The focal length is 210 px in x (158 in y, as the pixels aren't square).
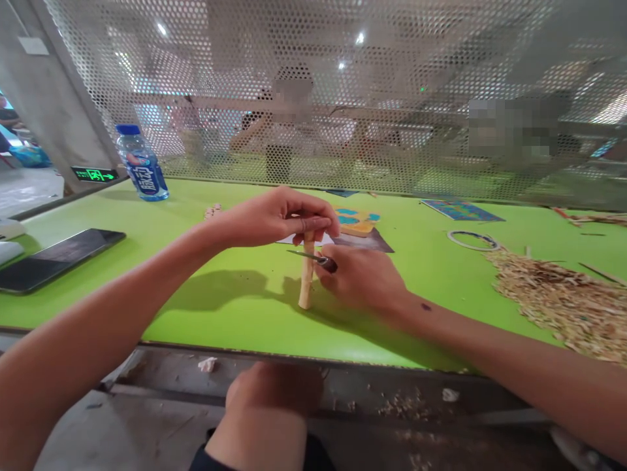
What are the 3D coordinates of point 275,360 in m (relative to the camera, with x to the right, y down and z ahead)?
(-0.040, 0.166, 0.205)

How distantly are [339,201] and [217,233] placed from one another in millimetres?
533

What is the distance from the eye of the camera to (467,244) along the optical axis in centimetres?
52.2

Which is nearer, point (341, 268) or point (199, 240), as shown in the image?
point (199, 240)

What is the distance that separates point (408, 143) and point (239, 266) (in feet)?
2.85

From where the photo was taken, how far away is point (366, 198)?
2.350 feet

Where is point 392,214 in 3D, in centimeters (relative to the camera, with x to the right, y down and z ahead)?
(20.5, -7.8, 62.1)

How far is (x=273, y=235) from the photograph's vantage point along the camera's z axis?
17.6cm

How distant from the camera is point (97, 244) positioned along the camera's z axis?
0.934ft

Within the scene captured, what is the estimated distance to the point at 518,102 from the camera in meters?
2.12

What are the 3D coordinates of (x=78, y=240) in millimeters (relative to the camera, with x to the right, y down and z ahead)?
(-407, 10, 289)

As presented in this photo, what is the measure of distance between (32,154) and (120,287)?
6531 millimetres

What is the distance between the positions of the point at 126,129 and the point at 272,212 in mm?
489

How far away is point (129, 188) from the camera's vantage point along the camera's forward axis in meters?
0.54

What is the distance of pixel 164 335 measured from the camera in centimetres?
21.5

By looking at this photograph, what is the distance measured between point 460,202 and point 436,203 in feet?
0.36

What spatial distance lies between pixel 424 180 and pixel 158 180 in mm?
869

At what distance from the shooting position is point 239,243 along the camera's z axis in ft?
0.57

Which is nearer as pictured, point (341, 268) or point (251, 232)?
point (251, 232)

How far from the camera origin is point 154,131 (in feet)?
1.78
